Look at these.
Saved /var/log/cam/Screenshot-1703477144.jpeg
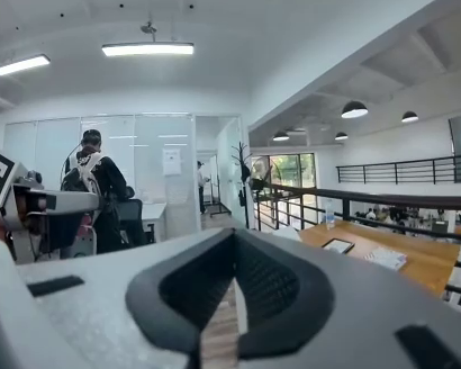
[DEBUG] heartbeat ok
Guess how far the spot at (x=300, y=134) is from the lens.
About 5.49 m.
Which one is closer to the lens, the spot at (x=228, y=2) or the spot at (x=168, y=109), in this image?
The spot at (x=228, y=2).
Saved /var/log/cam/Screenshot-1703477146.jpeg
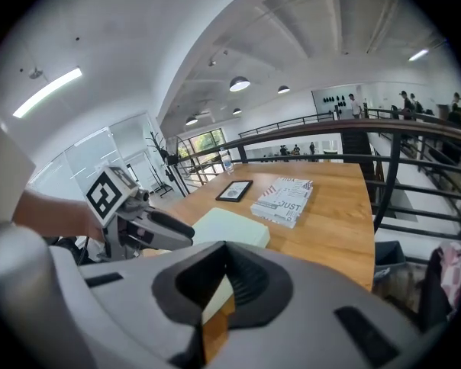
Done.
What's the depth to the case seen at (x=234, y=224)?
About 0.36 m.
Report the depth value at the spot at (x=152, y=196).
About 4.17 m.
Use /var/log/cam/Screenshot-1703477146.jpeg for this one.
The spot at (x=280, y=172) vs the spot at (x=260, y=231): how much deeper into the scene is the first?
About 0.38 m.
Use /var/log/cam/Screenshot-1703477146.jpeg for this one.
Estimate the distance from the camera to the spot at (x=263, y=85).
About 4.43 m.
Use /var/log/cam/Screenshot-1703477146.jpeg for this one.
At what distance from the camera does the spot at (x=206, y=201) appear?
About 0.67 m.
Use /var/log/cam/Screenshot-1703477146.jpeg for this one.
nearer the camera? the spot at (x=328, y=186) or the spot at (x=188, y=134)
The spot at (x=328, y=186).
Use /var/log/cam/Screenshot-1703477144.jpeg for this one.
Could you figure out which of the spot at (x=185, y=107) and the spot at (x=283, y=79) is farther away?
The spot at (x=185, y=107).
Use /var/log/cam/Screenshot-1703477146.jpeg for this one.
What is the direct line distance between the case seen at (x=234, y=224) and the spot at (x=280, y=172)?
About 0.48 m.
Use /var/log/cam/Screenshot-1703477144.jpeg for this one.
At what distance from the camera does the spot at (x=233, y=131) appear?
About 3.57 m.
